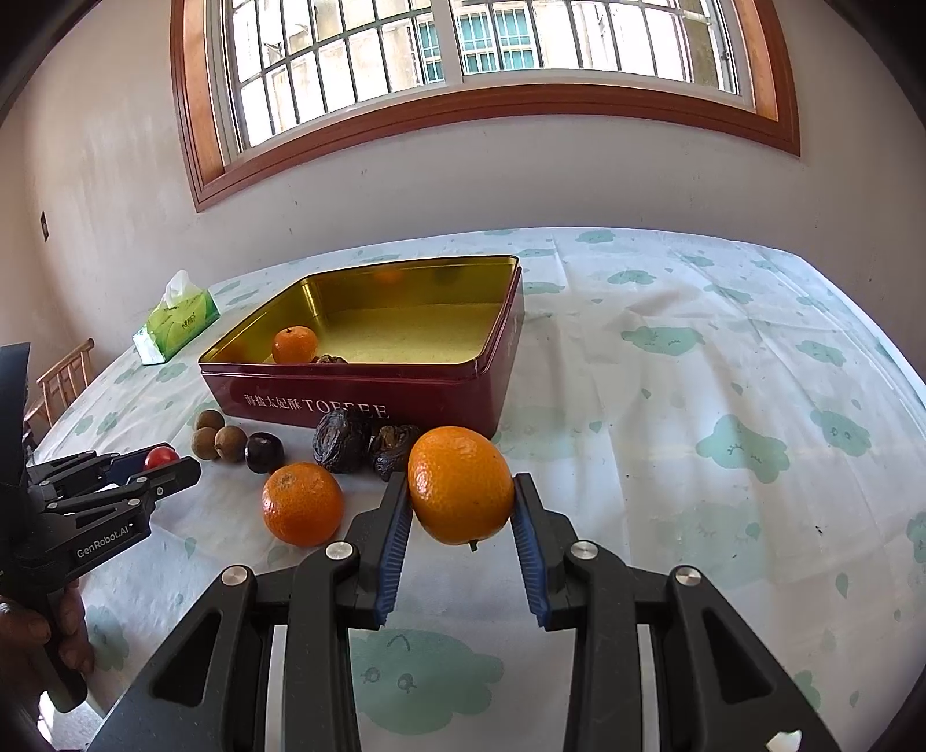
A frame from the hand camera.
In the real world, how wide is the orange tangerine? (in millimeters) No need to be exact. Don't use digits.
Thirty-three millimetres
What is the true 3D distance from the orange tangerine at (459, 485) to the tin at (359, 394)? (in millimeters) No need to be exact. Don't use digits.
One hundred seven millimetres
